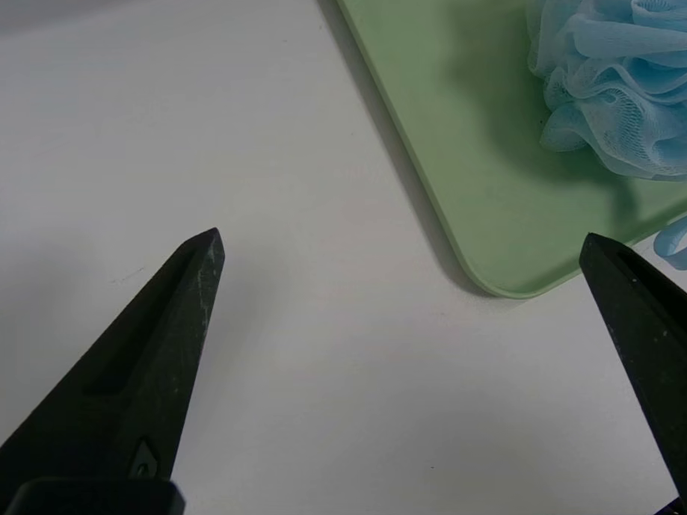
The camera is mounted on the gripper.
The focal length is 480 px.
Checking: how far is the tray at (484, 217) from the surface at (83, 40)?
Estimated: 0.223m.
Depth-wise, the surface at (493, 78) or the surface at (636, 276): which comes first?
The surface at (636, 276).
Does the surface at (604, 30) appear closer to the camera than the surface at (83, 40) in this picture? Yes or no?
yes
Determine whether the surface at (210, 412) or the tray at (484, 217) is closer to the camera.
The surface at (210, 412) is closer.
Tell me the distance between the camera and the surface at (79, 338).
The camera is 0.221m from the surface at (79, 338).
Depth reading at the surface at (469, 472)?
0.241m, roughly.
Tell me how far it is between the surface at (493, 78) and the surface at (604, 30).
0.080m
